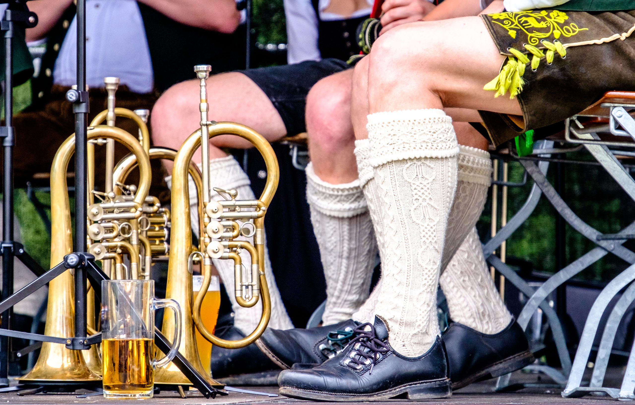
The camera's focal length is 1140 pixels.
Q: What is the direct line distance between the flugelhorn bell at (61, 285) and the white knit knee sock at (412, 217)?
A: It's about 2 ft.
